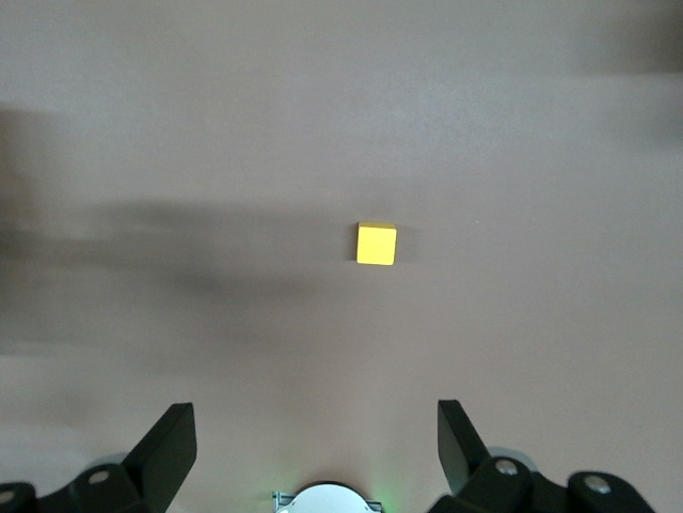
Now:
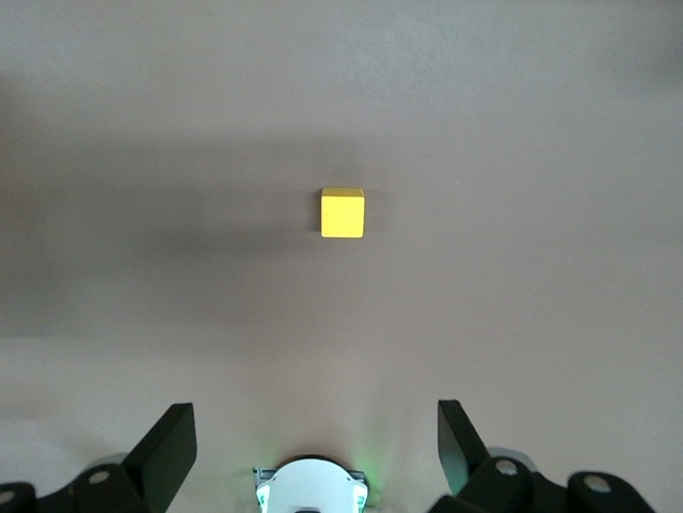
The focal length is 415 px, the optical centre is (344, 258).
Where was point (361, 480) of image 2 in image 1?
[378, 511]
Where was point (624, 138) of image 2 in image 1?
[625, 189]
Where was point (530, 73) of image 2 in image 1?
[541, 131]
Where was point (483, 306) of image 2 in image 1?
[500, 337]
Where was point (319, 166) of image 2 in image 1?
[357, 202]
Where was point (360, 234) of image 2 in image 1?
[391, 262]
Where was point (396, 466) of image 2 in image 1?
[413, 499]
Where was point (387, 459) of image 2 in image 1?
[404, 490]
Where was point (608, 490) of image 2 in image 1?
on the gripper
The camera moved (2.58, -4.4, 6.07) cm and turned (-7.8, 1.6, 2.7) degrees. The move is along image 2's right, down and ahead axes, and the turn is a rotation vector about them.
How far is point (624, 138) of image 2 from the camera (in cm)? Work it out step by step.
In image 1: (625, 189)
Lens distortion: small
With the camera's turn undone = (625, 189) rotated by (7.8, -1.6, -2.7) degrees = (613, 118)
Disparity in y = 118 − 138 = -20 px
Pixels from centre = 118 − 258 = -140 px
Depth = (focal length × move down − pixels from centre × move ahead) / disparity = (415 × (-4.4) − (-140) × 6.07) / (-20) = (-1826 − (-849.8)) / (-20) = -976.2 / (-20) = 48.8 cm
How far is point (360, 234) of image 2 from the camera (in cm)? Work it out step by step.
In image 1: (391, 262)
Lens distortion: small
With the camera's turn undone = (391, 262) rotated by (7.8, -1.6, -2.7) degrees = (378, 203)
Disparity in y = 203 − 234 = -31 px
Pixels from centre = 203 − 258 = -55 px
Depth = (focal length × move down − pixels from centre × move ahead) / disparity = (415 × (-4.4) − (-55) × 6.07) / (-31) = (-1826 − (-333.85)) / (-31) = -1492.15 / (-31) = 48.1 cm
